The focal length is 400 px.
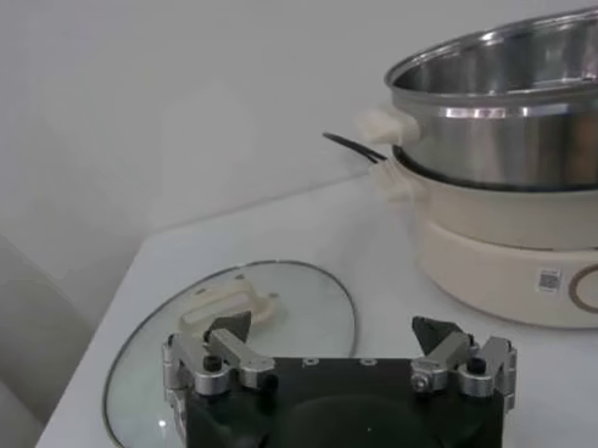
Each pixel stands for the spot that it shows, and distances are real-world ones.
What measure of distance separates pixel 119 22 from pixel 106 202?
0.292 m

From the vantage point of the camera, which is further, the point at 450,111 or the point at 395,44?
the point at 395,44

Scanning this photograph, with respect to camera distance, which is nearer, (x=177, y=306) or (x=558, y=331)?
(x=558, y=331)

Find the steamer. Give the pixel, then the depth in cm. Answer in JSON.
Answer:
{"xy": [553, 111], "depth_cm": 25.1}

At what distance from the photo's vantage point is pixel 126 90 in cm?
62.4

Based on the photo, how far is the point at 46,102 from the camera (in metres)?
0.622

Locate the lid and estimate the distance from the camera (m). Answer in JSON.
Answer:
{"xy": [299, 298], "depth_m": 0.469}

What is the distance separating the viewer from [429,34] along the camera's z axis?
0.617 m

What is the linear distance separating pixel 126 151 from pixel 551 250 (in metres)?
0.619

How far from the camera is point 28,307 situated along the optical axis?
0.793 metres

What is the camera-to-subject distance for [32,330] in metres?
0.819

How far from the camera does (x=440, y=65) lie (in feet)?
1.510

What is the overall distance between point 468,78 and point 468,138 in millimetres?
223

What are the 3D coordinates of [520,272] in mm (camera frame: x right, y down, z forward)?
(185, 40, 326)

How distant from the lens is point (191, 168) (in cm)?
69.1

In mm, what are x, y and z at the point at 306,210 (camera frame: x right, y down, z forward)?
(13, -23, 666)

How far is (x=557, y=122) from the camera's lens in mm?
253

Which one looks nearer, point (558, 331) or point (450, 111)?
point (450, 111)

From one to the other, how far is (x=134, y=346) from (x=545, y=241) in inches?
17.17
